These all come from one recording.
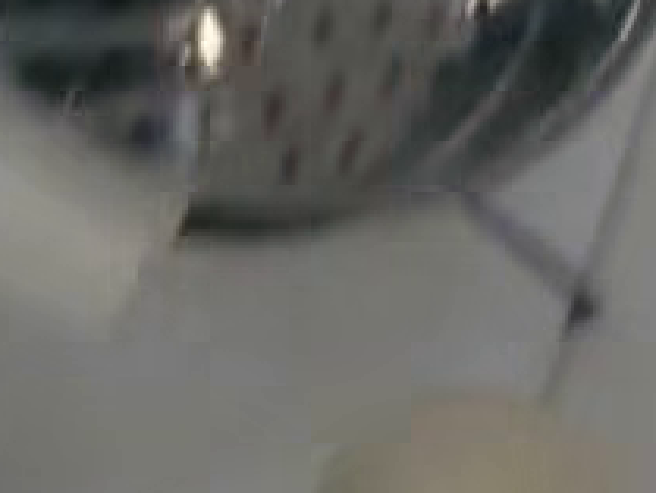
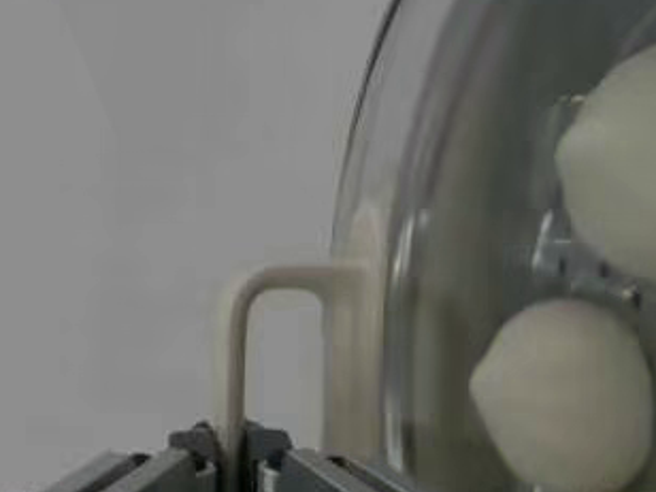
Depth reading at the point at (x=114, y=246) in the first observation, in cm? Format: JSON {"result_cm": 28.4}
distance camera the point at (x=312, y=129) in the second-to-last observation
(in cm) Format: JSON {"result_cm": 36.3}
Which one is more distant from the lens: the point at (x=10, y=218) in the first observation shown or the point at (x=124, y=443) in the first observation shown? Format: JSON {"result": "point at (x=124, y=443) in the first observation shown"}
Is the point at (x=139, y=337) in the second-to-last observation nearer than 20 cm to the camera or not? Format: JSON {"result": false}
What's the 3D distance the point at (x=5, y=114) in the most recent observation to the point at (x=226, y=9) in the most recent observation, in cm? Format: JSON {"result_cm": 17.1}
